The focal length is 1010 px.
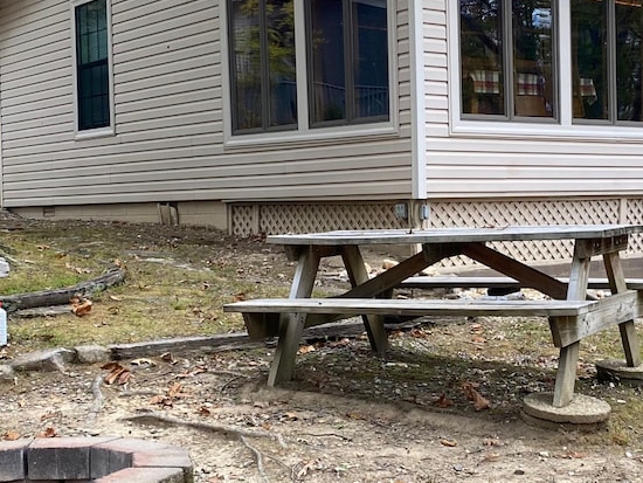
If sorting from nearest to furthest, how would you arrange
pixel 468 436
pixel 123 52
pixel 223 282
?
pixel 468 436 < pixel 223 282 < pixel 123 52

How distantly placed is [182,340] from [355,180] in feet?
13.3

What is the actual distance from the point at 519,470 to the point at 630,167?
7.42m

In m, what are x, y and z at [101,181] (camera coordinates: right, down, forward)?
(-3.00, -0.82, 14.53)

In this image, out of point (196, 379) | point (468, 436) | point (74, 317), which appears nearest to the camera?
point (468, 436)

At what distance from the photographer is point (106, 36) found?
46.7 feet

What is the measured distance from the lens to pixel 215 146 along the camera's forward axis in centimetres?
1213

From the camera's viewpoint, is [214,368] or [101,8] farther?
[101,8]

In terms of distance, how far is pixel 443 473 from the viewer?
4.20m

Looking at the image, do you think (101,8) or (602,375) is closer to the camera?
(602,375)

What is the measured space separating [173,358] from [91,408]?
121cm

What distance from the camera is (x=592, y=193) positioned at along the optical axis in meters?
10.5

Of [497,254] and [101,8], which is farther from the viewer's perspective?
[101,8]

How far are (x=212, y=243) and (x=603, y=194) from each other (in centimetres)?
428

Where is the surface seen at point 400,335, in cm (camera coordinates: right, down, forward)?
(56, 66, 718)

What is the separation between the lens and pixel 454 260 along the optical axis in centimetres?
980

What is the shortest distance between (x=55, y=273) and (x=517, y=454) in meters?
5.00

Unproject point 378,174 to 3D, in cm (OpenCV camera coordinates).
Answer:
(55, -64, 975)

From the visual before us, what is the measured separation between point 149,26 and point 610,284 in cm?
905

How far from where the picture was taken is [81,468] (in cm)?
350

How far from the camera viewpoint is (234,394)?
215 inches

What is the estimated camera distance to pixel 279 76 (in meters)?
11.0

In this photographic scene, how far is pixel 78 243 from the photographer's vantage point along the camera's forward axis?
11.2m
